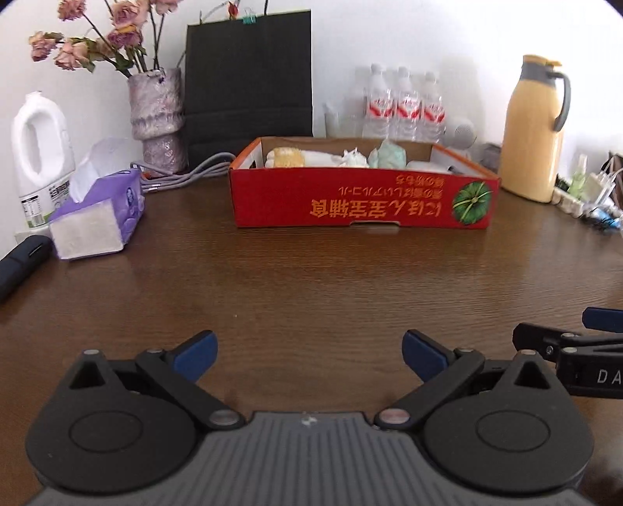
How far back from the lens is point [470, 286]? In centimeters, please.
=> That's 23.8 cm.
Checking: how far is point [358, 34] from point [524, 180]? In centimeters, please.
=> The distance is about 47.5 cm.
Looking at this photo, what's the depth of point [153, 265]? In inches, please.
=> 10.5 in or so.
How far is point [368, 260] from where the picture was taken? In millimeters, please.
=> 275 mm, roughly.
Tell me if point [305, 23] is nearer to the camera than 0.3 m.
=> no
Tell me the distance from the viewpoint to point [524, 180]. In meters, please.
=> It's about 0.460 m away.
